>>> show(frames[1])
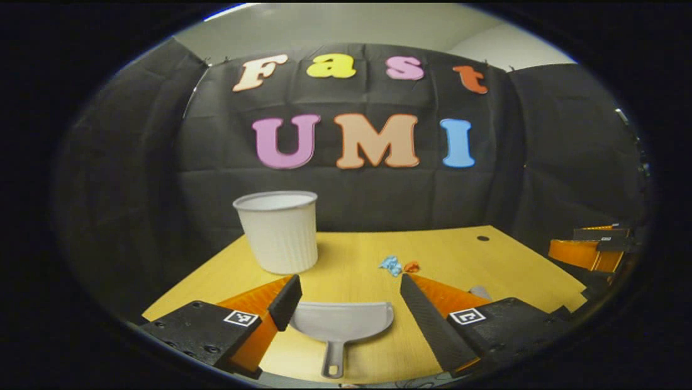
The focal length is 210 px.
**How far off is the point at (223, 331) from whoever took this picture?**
52mm

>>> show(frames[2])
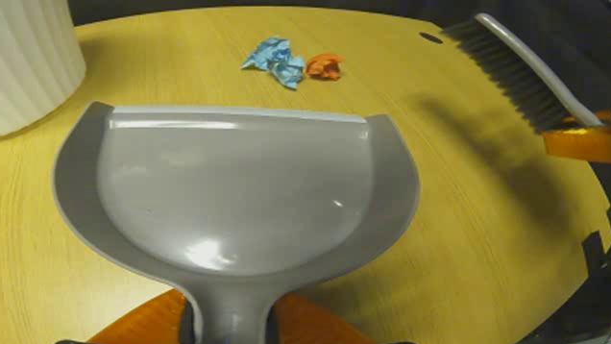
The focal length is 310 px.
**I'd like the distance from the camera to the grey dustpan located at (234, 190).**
159mm

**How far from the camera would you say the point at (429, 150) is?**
233mm

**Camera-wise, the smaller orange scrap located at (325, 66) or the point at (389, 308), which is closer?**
the point at (389, 308)

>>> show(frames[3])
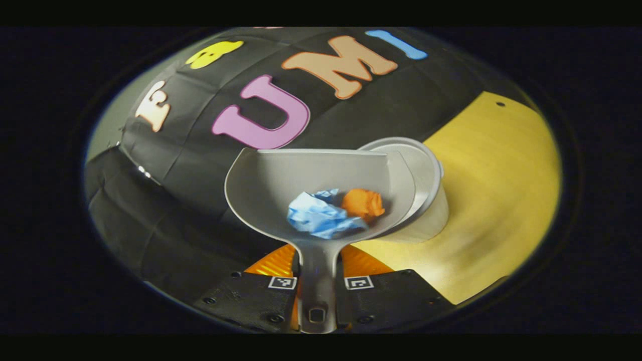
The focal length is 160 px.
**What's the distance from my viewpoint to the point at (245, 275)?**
68mm

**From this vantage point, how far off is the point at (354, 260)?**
97mm

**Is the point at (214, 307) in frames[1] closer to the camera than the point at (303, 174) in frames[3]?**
yes

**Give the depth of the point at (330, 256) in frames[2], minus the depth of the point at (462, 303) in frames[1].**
59mm

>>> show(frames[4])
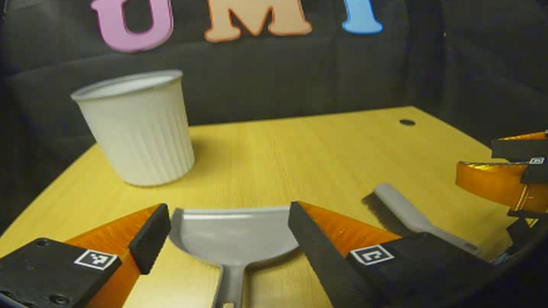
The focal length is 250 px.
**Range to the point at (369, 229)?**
116mm

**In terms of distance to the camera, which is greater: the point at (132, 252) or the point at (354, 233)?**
the point at (354, 233)

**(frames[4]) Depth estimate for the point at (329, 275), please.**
99mm

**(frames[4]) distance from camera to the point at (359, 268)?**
83mm

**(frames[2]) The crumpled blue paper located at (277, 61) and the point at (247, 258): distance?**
182mm

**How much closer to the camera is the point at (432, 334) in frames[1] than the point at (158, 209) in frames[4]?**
68mm

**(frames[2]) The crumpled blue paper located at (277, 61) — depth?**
241mm

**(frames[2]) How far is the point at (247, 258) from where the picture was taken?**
140mm

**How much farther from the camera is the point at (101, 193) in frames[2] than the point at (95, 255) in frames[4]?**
68mm

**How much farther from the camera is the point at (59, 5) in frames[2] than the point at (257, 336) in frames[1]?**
74mm

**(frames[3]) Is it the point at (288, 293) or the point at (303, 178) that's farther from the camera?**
the point at (303, 178)

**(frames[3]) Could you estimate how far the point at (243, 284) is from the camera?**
59mm

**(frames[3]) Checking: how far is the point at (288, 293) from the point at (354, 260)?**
55mm

